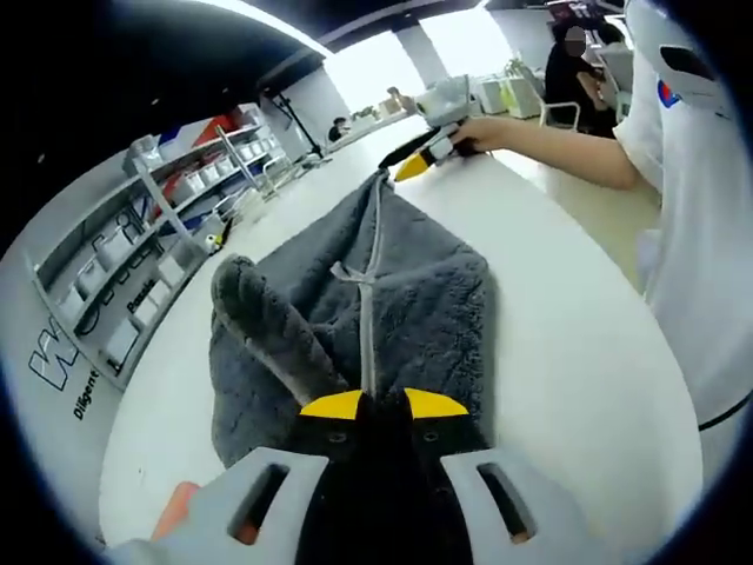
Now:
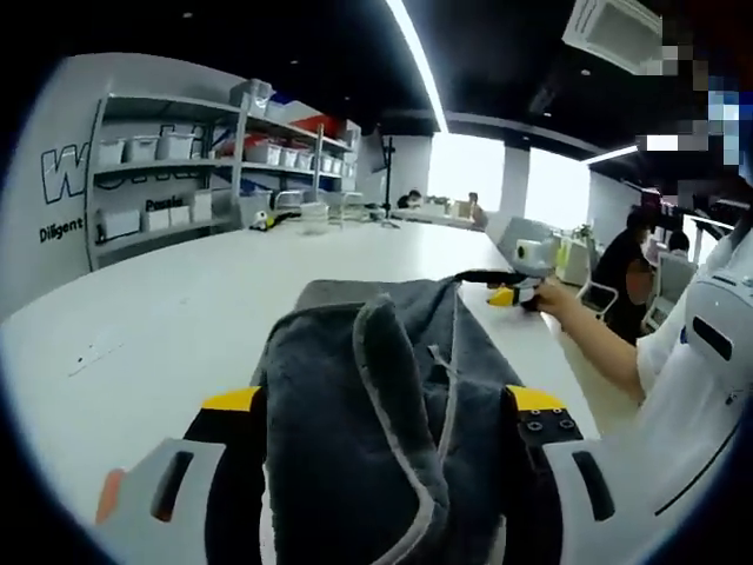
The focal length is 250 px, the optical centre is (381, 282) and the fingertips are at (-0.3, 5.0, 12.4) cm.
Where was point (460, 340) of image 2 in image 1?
[389, 234]
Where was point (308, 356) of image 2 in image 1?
[227, 350]
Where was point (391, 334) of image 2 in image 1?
[246, 298]
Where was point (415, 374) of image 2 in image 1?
[290, 318]
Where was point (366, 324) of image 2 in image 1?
[222, 300]
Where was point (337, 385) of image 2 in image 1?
[249, 365]
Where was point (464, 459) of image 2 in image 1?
[407, 382]
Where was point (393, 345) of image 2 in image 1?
[255, 307]
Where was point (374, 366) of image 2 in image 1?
[253, 335]
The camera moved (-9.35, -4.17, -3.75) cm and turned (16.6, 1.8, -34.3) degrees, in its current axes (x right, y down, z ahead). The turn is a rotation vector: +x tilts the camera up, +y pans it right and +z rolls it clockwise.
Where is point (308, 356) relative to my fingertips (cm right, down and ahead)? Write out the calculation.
Match in image 1: (227, 350)
Lens distortion: too large to triangulate
Estimated depth ≈ 19.3 cm
Right of the camera ≈ -6.0 cm
Down from the camera ≈ 6.1 cm
From the fingertips = (right, down, depth) - fingertips = (-6.0, 6.1, 19.3) - (-0.3, 5.0, 12.4) = (-5.7, 1.1, 6.9) cm
Between the fingers? no
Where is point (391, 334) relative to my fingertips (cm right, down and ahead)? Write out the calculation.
Match in image 1: (246, 298)
Lens distortion: large, but it mostly cancels out here
With the camera's turn undone = (246, 298) rotated by (-16.6, -1.8, 34.3) degrees = (228, 284)
Disparity in x = 228 - 391 = -163 px
Pixels from centre = 228 - 381 = -153 px
Depth = (focal length · move right - pixels from centre · move ahead) / disparity = (250 · (-9.35) - (-153) · (-3.75)) / (-163) = (-2337.5 - 573.75) / (-163) = -2911.25 / (-163) = 17.9 cm
Right of the camera = (x - centre x) · depth / focal length = (391 - 381) · 17.9 / 250 = 0.7 cm
Down from the camera = (y - centre y) · depth / focal length = (334 - 282) · 17.9 / 250 = 3.7 cm
From the fingertips = (right, down, depth) - fingertips = (0.7, 3.7, 17.9) - (-0.3, 5.0, 12.4) = (1.0, -1.3, 5.5) cm
Between the fingers? no
